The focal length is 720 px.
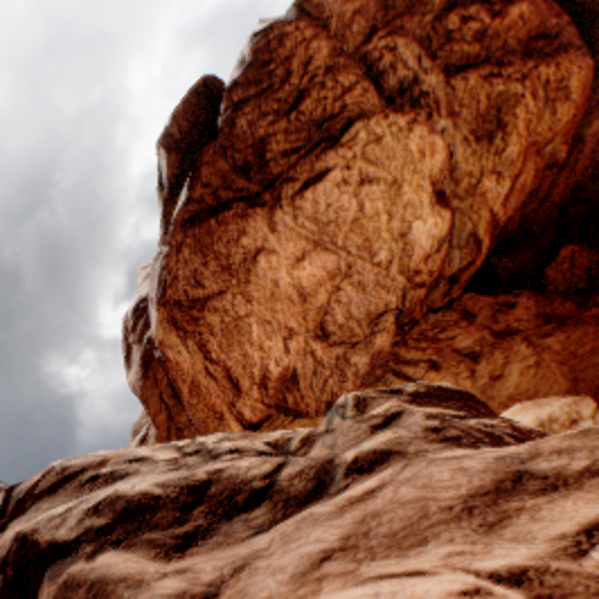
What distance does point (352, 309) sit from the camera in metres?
31.3

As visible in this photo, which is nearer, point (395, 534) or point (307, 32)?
point (395, 534)

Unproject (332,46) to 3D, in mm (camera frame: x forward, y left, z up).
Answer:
(32031, -820, 9393)

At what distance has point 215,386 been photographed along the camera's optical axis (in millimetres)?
31593

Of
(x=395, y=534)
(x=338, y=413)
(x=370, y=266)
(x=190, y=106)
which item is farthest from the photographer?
(x=190, y=106)

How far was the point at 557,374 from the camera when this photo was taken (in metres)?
35.3

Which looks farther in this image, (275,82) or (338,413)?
(275,82)

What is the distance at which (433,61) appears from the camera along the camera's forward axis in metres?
32.4

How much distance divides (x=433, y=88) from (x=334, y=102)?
3879mm

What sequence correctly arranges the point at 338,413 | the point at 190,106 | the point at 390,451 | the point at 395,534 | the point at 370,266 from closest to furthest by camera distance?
the point at 395,534, the point at 390,451, the point at 338,413, the point at 370,266, the point at 190,106

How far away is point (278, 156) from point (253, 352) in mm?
7924

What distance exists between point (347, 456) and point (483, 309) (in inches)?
1082

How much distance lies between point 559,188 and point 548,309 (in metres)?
5.39

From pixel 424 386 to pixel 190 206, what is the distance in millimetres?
20314

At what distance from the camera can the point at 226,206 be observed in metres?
32.5

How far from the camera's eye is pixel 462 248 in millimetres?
32807

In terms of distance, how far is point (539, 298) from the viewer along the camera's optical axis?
38220mm

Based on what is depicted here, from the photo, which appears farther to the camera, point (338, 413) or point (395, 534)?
point (338, 413)

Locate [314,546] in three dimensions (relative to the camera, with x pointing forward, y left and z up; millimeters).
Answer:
(7134, -161, -2491)

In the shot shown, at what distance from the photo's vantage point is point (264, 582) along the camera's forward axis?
672 centimetres

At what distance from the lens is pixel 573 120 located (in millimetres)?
33368

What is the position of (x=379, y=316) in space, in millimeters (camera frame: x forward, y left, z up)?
(31351, -3012, -962)

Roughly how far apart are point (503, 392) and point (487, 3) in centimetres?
1535
